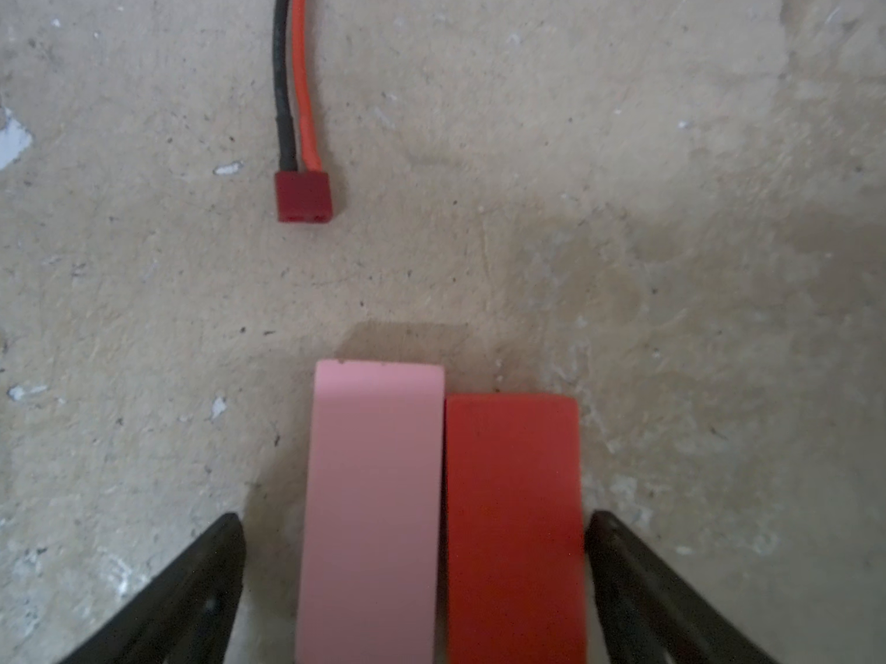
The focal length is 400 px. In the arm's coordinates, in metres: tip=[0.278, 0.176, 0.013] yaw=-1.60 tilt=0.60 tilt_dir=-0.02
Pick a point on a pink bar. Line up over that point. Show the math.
Pink bar: at (375, 462)
Where the gripper would land: (410, 538)
Gap right in the image ≈ -0.008 m
Gap up in the image ≈ 0.020 m
Image right, in the arm's axes = (cos(yaw), sin(yaw)) = (cos(-1.60), sin(-1.60)) = (-0.029, -1.000)
Image up, in the arm's axes = (-sin(yaw), cos(yaw)) = (1.000, -0.029)
Move = gap right * image right + gap up * image up = -0.008 * (-0.029, -1.000) + 0.020 * (1.000, -0.029) = (0.020, 0.007) m
Goal = tip + move = (0.278, 0.176) + (0.020, 0.007) = (0.298, 0.183) m
Distance to move = sqrt(0.020^2 + 0.007^2) = 0.021 m
Lined up before moving (within 0.02 m)? 0.021 >= 0.02, so no
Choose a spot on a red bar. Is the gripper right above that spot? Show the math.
Red bar: at (515, 520)
Where the gripper would land: (410, 538)
Gap right in the image ≈ 0.023 m
Gap up in the image ≈ 0.007 m
Image right, in the arm's axes = (cos(yaw), sin(yaw)) = (cos(-1.60), sin(-1.60)) = (-0.029, -1.000)
Image up, in the arm's axes = (-sin(yaw), cos(yaw)) = (1.000, -0.029)
Move = gap right * image right + gap up * image up = 0.023 * (-0.029, -1.000) + 0.007 * (1.000, -0.029) = (0.006, -0.023) m
Goal = tip + move = (0.278, 0.176) + (0.006, -0.023) = (0.284, 0.153) m
Distance to move = sqrt(0.006^2 + (-0.023)^2) = 0.024 m
Lined up (within 0.02 m)? 0.024 >= 0.02, so no
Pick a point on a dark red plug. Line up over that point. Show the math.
Dark red plug: at (301, 187)
Where the gripper would land: (410, 538)
Gap right in the image ≈ -0.026 m
Gap up in the image ≈ 0.080 m
Image right, in the arm's axes = (cos(yaw), sin(yaw)) = (cos(-1.60), sin(-1.60)) = (-0.029, -1.000)
Image up, in the arm's axes = (-sin(yaw), cos(yaw)) = (1.000, -0.029)
Move = gap right * image right + gap up * image up = -0.026 * (-0.029, -1.000) + 0.080 * (1.000, -0.029) = (0.081, 0.024) m
Goal = tip + move = (0.278, 0.176) + (0.081, 0.024) = (0.359, 0.200) m
Distance to move = sqrt(0.081^2 + 0.024^2) = 0.084 m
Lined up before moving (within 0.02 m)? 0.084 >= 0.02, so no
